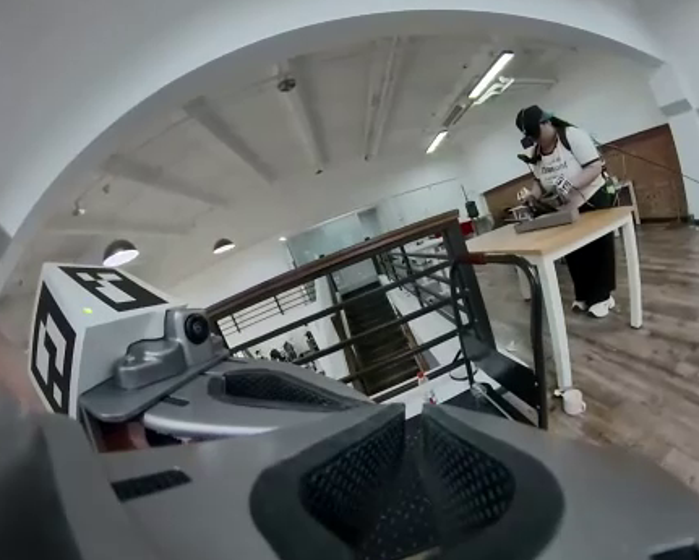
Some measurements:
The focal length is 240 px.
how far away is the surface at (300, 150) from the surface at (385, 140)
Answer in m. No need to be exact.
2.1
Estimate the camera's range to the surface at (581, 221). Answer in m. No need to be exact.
0.9
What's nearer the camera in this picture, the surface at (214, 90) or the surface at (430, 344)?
surface at (430, 344)
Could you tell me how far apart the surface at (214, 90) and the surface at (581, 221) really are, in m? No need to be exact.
4.3
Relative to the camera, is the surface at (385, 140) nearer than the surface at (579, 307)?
Nope.
